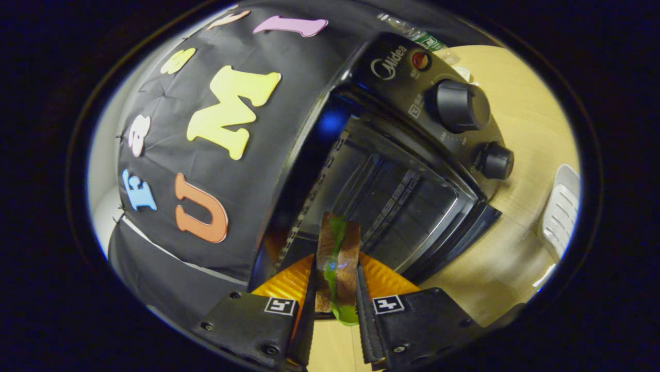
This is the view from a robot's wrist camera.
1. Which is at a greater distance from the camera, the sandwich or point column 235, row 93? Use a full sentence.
Comparing how far the sandwich and point column 235, row 93 are from the camera, the farther is point column 235, row 93.
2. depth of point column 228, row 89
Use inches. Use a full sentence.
From the lens, point column 228, row 89 is about 13.5 inches away.
